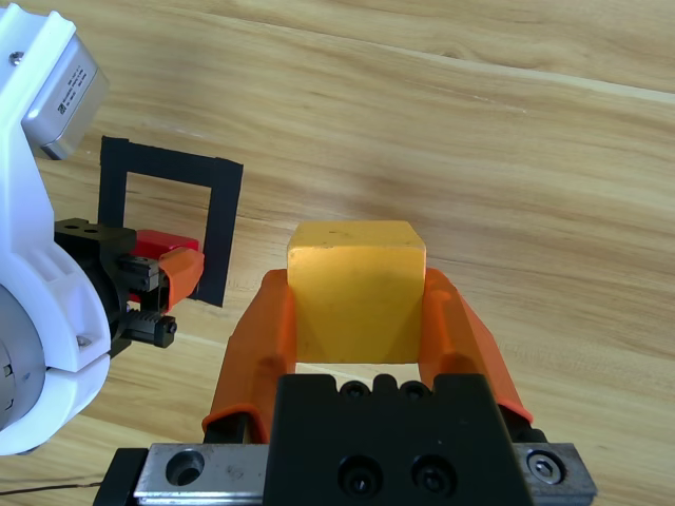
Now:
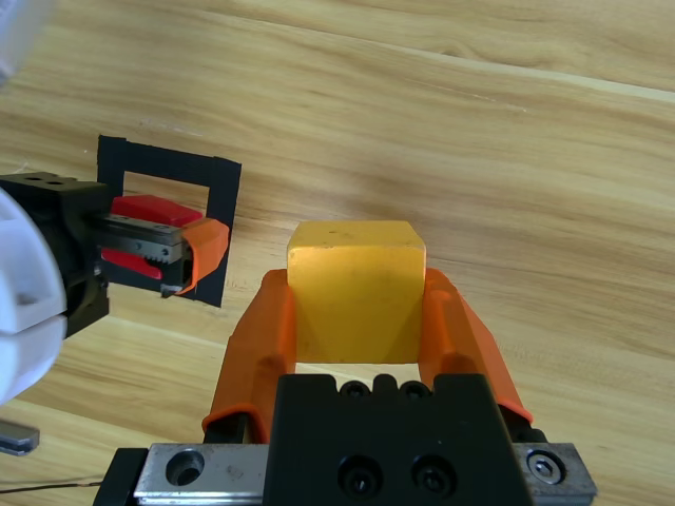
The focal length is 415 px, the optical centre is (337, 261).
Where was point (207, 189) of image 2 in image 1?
[209, 189]
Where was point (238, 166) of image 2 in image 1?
[240, 166]
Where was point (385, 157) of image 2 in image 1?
[385, 158]
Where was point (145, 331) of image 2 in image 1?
hidden
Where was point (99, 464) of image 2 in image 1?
[101, 463]
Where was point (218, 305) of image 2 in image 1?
[220, 305]
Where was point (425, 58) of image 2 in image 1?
[425, 60]
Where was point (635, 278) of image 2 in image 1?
[634, 278]
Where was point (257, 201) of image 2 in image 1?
[258, 202]
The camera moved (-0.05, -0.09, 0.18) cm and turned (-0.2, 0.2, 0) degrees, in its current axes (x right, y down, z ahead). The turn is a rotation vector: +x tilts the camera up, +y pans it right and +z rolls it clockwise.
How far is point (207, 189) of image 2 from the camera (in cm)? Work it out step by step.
Match in image 1: (209, 189)
Lens distortion: small
With the camera's turn undone = (209, 189) rotated by (0.2, -0.2, 0) degrees = (207, 187)
Parallax in y = 187 - 189 = -2 px, too small to triangulate
Depth ≈ 27.8 cm
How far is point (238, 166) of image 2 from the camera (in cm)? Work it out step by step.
Match in image 1: (240, 166)
Lens distortion: small
With the camera's turn undone = (240, 166) rotated by (0.2, -0.2, 0) degrees = (238, 164)
Parallax in y = 164 - 166 = -2 px, too small to triangulate
Depth ≈ 27.2 cm
